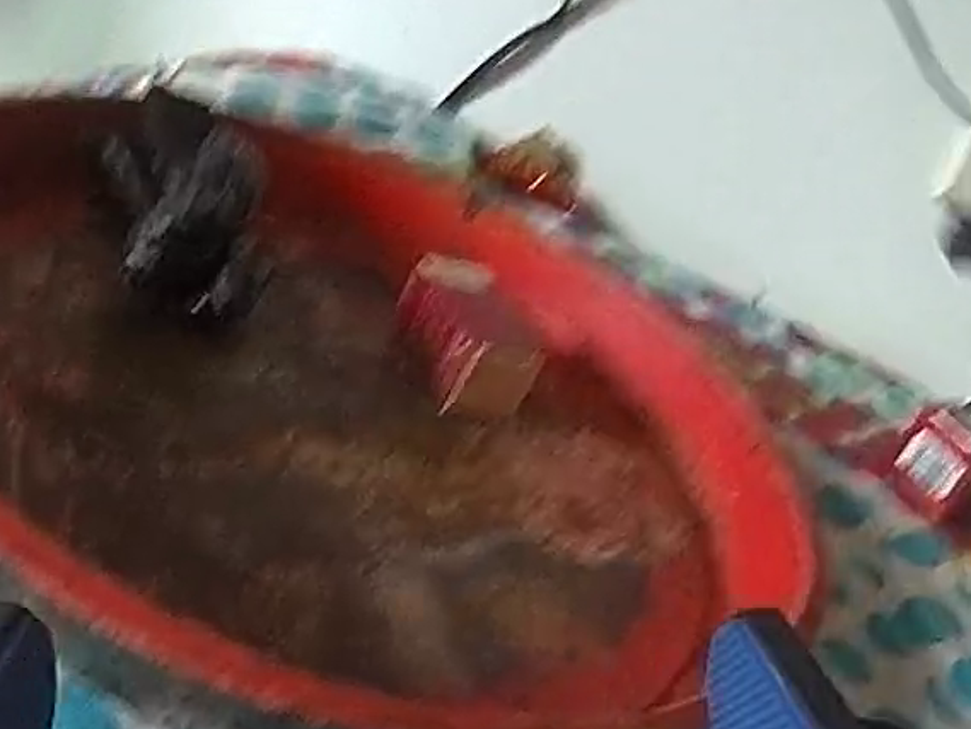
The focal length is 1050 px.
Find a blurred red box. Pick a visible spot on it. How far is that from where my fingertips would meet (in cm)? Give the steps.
Where the fingertips would meet: pixel (376, 599), depth ≈ 13.1 cm
Blurred red box: pixel (470, 332), depth ≈ 37.6 cm
Forward = object depth - fingertip depth = 37.6 - 13.1 = 24.5 cm
Right of the fingertips ≈ 3.3 cm
Down from the fingertips ≈ -3.3 cm
Straight-line distance = √(forward² + right² + down²) = √(24.5² + 3.3² + (-3.3)²) = 24.9 cm
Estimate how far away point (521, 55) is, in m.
0.63
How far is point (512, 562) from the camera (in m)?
0.31
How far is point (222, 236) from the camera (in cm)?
34.7
